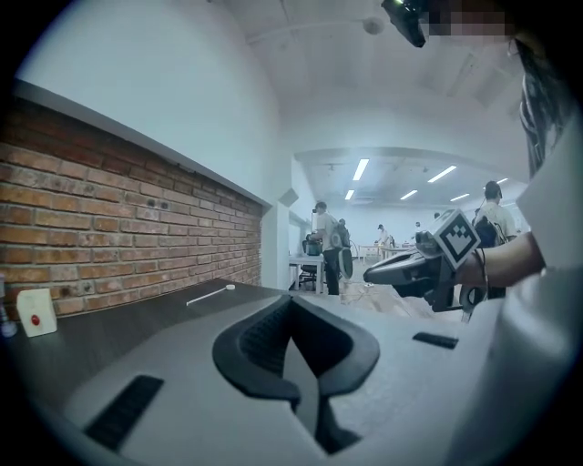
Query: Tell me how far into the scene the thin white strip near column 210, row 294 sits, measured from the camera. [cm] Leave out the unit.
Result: 61.8
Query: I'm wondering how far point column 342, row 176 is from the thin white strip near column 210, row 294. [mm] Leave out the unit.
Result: 4279
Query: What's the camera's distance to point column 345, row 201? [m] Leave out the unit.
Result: 4.676
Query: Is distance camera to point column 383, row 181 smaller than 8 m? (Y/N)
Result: Y
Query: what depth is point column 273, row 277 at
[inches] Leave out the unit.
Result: 58.2
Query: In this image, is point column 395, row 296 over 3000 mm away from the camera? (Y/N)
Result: N
